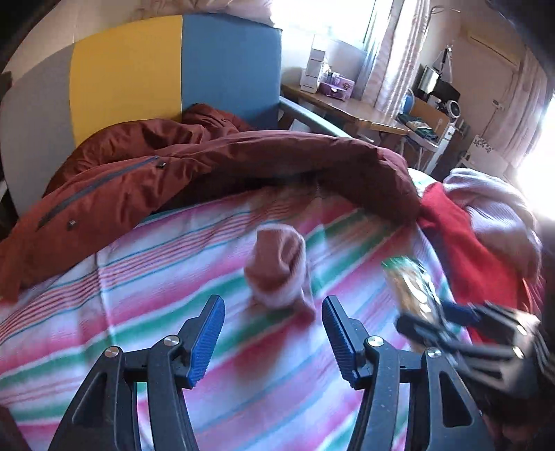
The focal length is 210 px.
how far away is the dark red padded jacket at (208, 167) from the camera in this shot
I need it in centimeters.
22.2 centimeters

Does the point at (221, 351) lie beyond 8.2 centimeters of the camera?
Yep

Give the pixel coordinates of the cracker packet.
(409, 288)

How far back from the lens is the cluttered wooden desk, in centimeters?
76.1 centimeters

